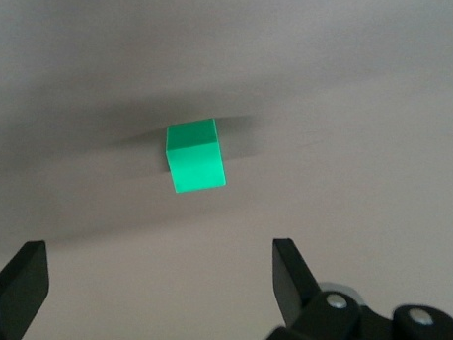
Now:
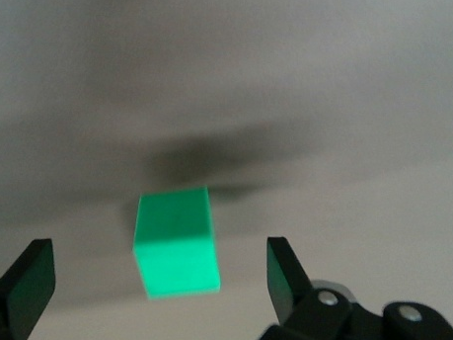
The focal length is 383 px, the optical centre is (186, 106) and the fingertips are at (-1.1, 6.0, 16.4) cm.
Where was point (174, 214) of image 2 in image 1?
[192, 133]
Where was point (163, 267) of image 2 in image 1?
[186, 168]
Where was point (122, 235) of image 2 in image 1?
[153, 157]
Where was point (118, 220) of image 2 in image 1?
[151, 146]
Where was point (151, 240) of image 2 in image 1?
[178, 147]
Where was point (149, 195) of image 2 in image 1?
[172, 125]
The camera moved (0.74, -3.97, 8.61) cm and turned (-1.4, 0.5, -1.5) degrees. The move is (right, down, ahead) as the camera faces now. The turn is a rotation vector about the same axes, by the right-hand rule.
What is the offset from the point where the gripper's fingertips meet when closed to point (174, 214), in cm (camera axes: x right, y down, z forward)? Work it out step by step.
In image 1: (192, 133)
Lens distortion: small
With the camera's turn undone = (192, 133) rotated by (1.4, -0.5, 1.5) degrees = (188, 124)
Disparity in y = 124 - 214 = -90 px
Pixels from centre = 124 - 106 = 18 px
Depth = (focal length · move down - pixels from centre · move ahead) / disparity = (383 · (-3.97) - 18 · 8.61) / (-90) = (-1520.51 - 154.98) / (-90) = -1675.49 / (-90) = 18.6 cm
Right of the camera = (x - centre x) · depth / focal length = (174 - 186) · 18.6 / 383 = -0.6 cm
Down from the camera = (y - centre y) · depth / focal length = (214 - 106) · 18.6 / 383 = 5.2 cm
From the fingertips = (right, down, depth) - fingertips = (-0.6, 5.2, 18.6) - (-1.1, 6.0, 16.4) = (0.5, -0.8, 2.2) cm
Between the fingers? no
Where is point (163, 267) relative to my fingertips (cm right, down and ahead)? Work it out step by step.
In image 1: (186, 168)
Lens distortion: small
With the camera's turn undone = (186, 168) rotated by (1.4, -0.5, 1.5) degrees = (181, 158)
Disparity in y = 158 - 267 = -109 px
Pixels from centre = 158 - 106 = 52 px
Depth = (focal length · move down - pixels from centre · move ahead) / disparity = (383 · (-3.97) - 52 · 8.61) / (-109) = (-1520.51 - 447.72) / (-109) = -1968.23 / (-109) = 18.1 cm
Right of the camera = (x - centre x) · depth / focal length = (163 - 186) · 18.1 / 383 = -1.1 cm
Down from the camera = (y - centre y) · depth / focal length = (267 - 106) · 18.1 / 383 = 7.6 cm
From the fingertips = (right, down, depth) - fingertips = (-1.1, 7.6, 18.1) - (-1.1, 6.0, 16.4) = (0.0, 1.6, 1.7) cm
Between the fingers? no
